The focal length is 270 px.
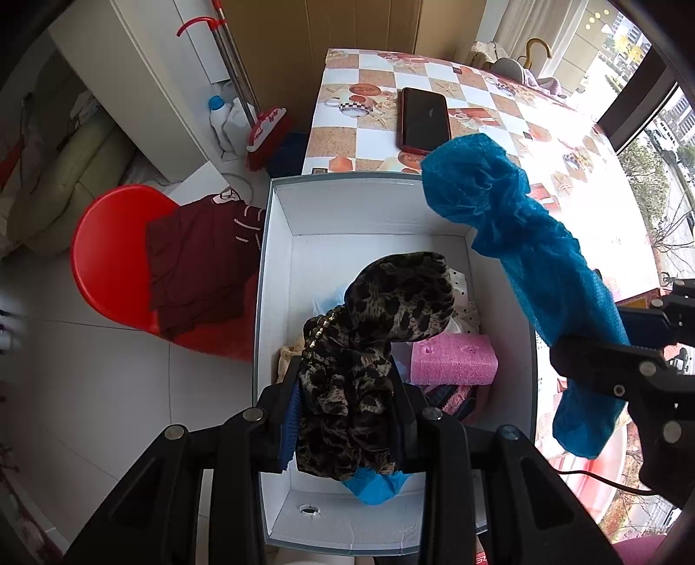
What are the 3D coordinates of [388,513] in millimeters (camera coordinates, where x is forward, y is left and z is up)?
(177, -42, -194)

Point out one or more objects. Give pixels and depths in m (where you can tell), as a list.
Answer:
- open white box (378, 213): 0.247 m
- leopard-print cloth (374, 343): 0.099 m
- red stool (109, 270)
- blue rag (374, 489): 0.173 m
- maroon garment (200, 261): 0.535 m
- pink foam block (454, 363): 0.184 m

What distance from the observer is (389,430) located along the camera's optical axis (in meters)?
0.081

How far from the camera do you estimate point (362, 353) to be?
0.318 ft

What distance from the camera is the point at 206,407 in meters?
0.785

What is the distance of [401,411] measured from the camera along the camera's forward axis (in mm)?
79

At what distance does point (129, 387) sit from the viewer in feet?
2.617

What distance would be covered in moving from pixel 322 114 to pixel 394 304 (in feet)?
1.201

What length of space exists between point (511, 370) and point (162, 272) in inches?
26.14

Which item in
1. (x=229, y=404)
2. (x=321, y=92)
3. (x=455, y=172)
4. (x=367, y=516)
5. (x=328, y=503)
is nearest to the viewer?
(x=455, y=172)

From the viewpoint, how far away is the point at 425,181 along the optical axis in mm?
92

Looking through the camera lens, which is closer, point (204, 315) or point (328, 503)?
point (328, 503)

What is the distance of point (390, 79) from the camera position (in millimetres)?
354

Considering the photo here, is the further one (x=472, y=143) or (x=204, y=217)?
(x=204, y=217)

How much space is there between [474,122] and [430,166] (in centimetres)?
39.2

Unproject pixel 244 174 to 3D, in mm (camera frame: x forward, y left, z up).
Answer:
(951, 390, 490)

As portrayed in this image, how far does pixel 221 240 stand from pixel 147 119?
24.64 inches

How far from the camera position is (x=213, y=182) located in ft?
2.389
